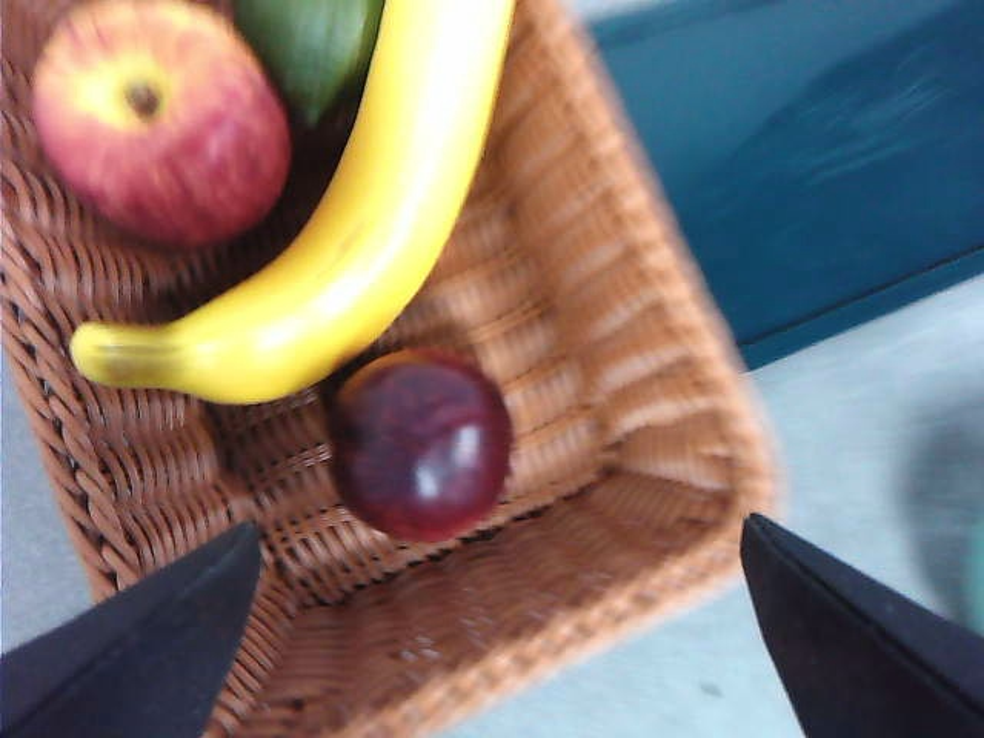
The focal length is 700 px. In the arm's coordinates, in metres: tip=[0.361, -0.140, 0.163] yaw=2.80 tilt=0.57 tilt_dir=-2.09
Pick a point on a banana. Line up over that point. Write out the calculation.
Banana: pixel (346, 231)
Going straight down, the gripper lands at: (476, 528)
Gap right in the picture ≈ -0.040 m
Gap up in the picture ≈ 0.092 m
Picture right, in the arm's axes = (cos(yaw), sin(yaw)) = (cos(2.80), sin(2.80)) = (-0.942, 0.335)
Picture up, in the arm's axes = (-sin(yaw), cos(yaw)) = (-0.335, -0.942)
Move = gap right * picture right + gap up * picture up = -0.040 * (-0.942, 0.335) + 0.092 * (-0.335, -0.942) = (0.007, -0.100) m
Target = tip + move = (0.361, -0.140) + (0.007, -0.100) = (0.368, -0.240) m
Length of the move = sqrt(0.007^2 + (-0.100)^2) = 0.100 m
Lined up to begin with (within 0.02 m)? 0.100 >= 0.02, so no
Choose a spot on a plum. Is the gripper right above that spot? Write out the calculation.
Plum: pixel (418, 443)
Going straight down, the gripper lands at: (476, 528)
Gap right in the picture ≈ -0.017 m
Gap up in the picture ≈ 0.024 m
Picture right, in the arm's axes = (cos(yaw), sin(yaw)) = (cos(2.80), sin(2.80)) = (-0.942, 0.335)
Picture up, in the arm's axes = (-sin(yaw), cos(yaw)) = (-0.335, -0.942)
Move = gap right * picture right + gap up * picture up = -0.017 * (-0.942, 0.335) + 0.024 * (-0.335, -0.942) = (0.008, -0.028) m
Target = tip + move = (0.361, -0.140) + (0.008, -0.028) = (0.369, -0.168) m
Length of the move = sqrt(0.008^2 + (-0.028)^2) = 0.029 m
Lined up (within 0.02 m)? 0.029 >= 0.02, so no
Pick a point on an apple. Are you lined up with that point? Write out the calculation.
Apple: pixel (159, 122)
Going straight down, the gripper lands at: (476, 528)
Gap right in the picture ≈ -0.088 m
Gap up in the picture ≈ 0.111 m
Picture right, in the arm's axes = (cos(yaw), sin(yaw)) = (cos(2.80), sin(2.80)) = (-0.942, 0.335)
Picture up, in the arm's axes = (-sin(yaw), cos(yaw)) = (-0.335, -0.942)
Move = gap right * picture right + gap up * picture up = -0.088 * (-0.942, 0.335) + 0.111 * (-0.335, -0.942) = (0.046, -0.134) m
Target = tip + move = (0.361, -0.140) + (0.046, -0.134) = (0.407, -0.274) m
Length of the move = sqrt(0.046^2 + (-0.134)^2) = 0.142 m
Lined up (within 0.02 m)? 0.142 >= 0.02, so no
